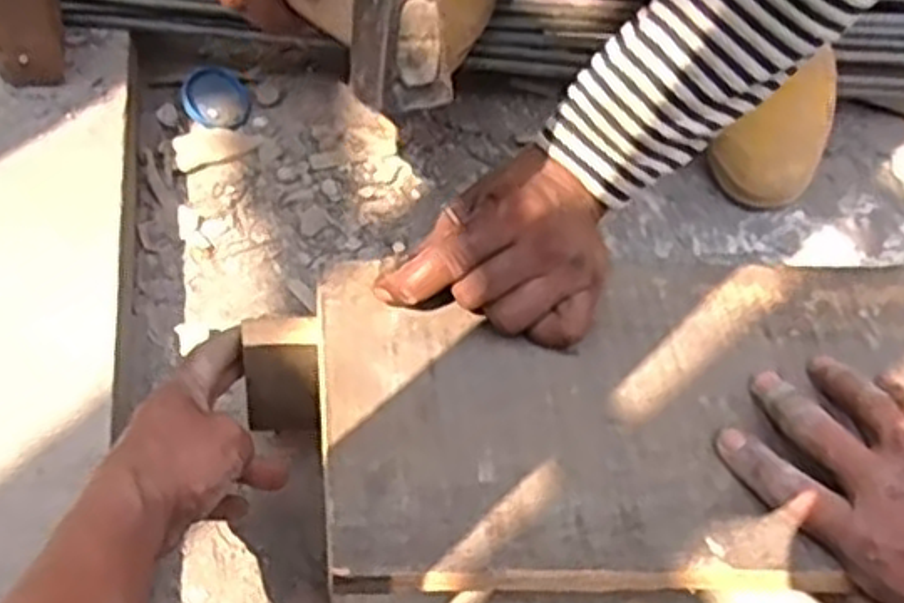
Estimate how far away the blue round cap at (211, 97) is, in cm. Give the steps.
Edge pixels: (179, 97), (251, 97)
Physical span ≈ 6.0 cm
Span in pixels = 251 - 179 = 72 px
Focal length ≈ 970 px
Distance = focal length · physical span / span in pixels = 970 · 6.0 / 72 = 80.8 cm
